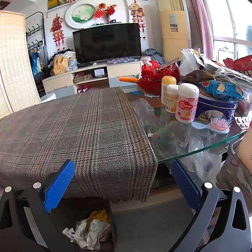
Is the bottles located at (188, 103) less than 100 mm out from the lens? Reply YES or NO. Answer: NO
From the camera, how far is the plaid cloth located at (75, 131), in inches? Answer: approx. 12.3 in
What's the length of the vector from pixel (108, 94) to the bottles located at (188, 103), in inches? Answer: approx. 14.5 in
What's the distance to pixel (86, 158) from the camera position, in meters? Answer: approx. 0.230 m
